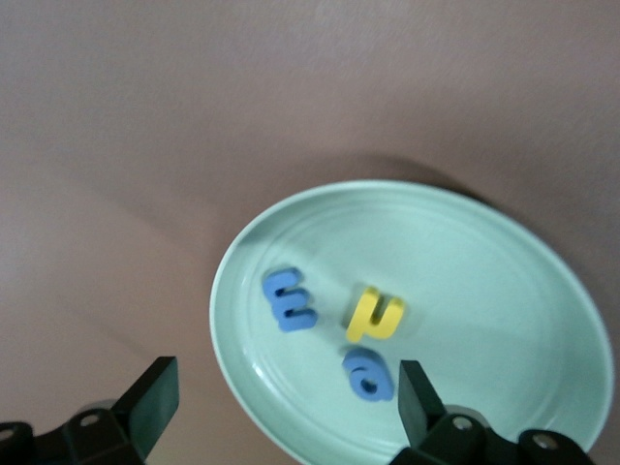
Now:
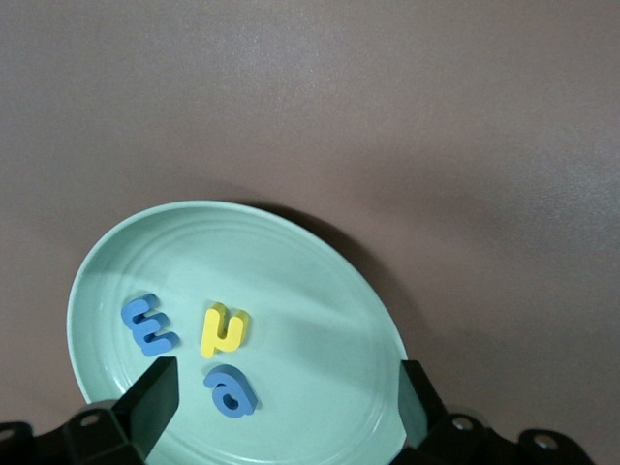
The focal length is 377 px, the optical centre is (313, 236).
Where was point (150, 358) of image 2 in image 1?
[283, 332]
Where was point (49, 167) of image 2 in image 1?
[198, 124]
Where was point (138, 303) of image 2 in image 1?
[283, 277]
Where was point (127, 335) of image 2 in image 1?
[264, 307]
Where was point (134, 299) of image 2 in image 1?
[277, 272]
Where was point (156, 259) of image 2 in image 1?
[309, 234]
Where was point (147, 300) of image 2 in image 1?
[295, 275]
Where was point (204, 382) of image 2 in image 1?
[343, 364]
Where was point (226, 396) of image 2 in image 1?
[364, 381]
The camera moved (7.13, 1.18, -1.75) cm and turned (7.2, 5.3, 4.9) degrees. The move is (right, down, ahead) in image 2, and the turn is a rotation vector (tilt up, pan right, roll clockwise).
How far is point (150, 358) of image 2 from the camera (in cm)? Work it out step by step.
Match in image 1: (283, 332)
Lens distortion: small
Without the rotation = (283, 332) rotated by (-7.2, -5.3, -4.9) degrees = (256, 390)
Disparity in x = 256 - 150 = 106 px
Pixels from centre = 256 - 313 = -57 px
Depth = (focal length * move right - pixels from centre * move ahead) / disparity = (377 * 7.13 - (-57) * (-1.75)) / 106 = (2688.01 - 99.75) / 106 = 2588.26 / 106 = 24.4 cm
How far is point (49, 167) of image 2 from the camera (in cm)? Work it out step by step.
Match in image 1: (198, 124)
Lens distortion: small
Without the rotation = (198, 124) rotated by (-7.2, -5.3, -4.9) degrees = (155, 183)
Disparity in x = 155 - 49 = 106 px
Pixels from centre = 155 - 313 = -158 px
Depth = (focal length * move right - pixels from centre * move ahead) / disparity = (377 * 7.13 - (-158) * (-1.75)) / 106 = (2688.01 - 276.5) / 106 = 2411.51 / 106 = 22.8 cm
